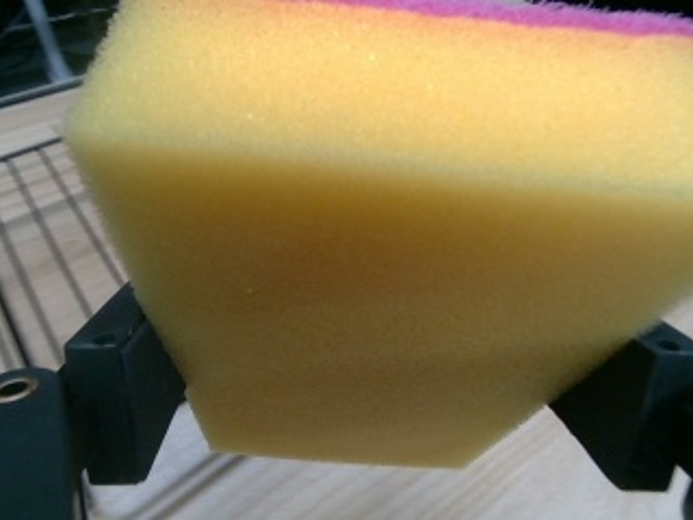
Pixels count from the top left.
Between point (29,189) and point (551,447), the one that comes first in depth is point (551,447).
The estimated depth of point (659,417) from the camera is 0.073 metres.
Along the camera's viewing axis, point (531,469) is 0.215 metres out.
